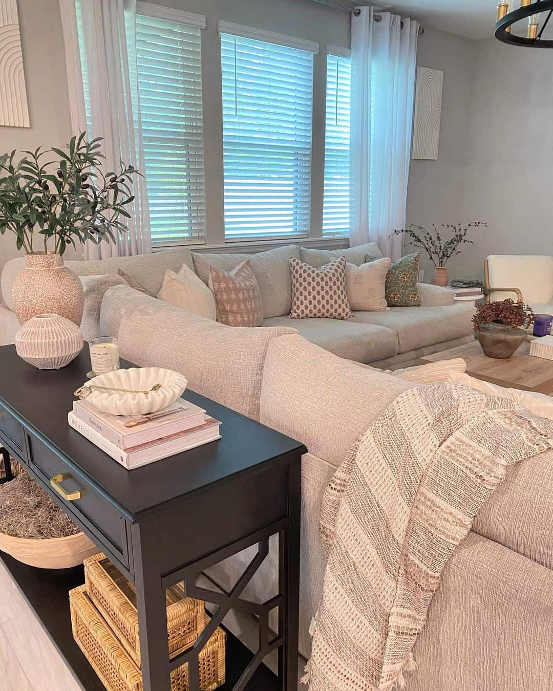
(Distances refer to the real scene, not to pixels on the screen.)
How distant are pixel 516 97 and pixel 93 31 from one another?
13.0ft

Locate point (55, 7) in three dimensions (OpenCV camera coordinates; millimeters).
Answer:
(-1258, -1926, 3080)

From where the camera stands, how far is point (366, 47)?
14.5ft

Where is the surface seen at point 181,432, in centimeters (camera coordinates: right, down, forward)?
(-20, 19, 115)

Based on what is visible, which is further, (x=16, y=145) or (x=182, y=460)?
(x=16, y=145)

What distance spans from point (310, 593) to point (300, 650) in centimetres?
24

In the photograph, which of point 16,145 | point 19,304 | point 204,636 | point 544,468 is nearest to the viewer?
point 544,468

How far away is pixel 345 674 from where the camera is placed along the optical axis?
3.38 ft

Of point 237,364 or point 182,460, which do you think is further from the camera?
point 237,364

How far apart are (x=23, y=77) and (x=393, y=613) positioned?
3304 mm

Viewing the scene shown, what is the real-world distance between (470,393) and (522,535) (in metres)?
0.28

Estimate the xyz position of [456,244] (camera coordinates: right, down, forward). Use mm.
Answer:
(1876, -1049, 5637)

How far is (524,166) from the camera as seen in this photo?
17.1 feet

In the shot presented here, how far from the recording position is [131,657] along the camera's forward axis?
131cm

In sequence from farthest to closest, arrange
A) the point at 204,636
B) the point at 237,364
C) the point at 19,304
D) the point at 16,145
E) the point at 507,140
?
the point at 507,140 > the point at 16,145 > the point at 19,304 > the point at 237,364 > the point at 204,636

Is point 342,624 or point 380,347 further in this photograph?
point 380,347

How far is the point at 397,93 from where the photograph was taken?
15.2 ft

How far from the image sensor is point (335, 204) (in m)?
4.76

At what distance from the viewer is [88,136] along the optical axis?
326 cm

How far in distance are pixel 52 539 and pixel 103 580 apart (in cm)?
22

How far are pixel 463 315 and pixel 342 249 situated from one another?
111cm

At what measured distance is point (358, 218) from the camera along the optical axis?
4.73 meters

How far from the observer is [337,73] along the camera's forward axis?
14.6ft
